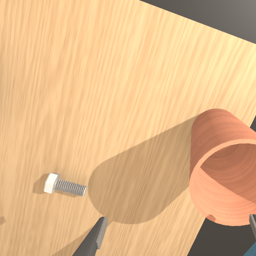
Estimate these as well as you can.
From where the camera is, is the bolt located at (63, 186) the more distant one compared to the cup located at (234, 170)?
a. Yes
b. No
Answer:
a
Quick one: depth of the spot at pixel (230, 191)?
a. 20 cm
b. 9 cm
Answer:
a
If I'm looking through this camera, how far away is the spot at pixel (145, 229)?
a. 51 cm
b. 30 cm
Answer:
b
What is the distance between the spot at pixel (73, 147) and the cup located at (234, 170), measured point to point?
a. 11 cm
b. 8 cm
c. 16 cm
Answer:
c
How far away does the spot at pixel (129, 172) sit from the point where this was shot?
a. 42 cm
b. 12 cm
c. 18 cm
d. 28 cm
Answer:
d
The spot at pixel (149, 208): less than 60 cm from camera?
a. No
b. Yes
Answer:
b
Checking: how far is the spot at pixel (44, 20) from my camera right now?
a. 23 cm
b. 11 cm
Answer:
a
